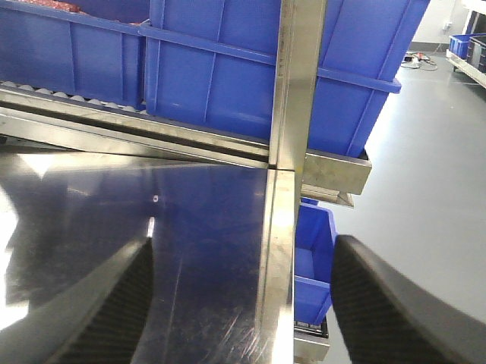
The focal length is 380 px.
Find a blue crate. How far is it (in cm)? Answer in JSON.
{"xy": [316, 230], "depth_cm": 139.8}
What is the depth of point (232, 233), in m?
0.53
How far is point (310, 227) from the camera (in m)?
1.40
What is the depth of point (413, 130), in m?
2.96
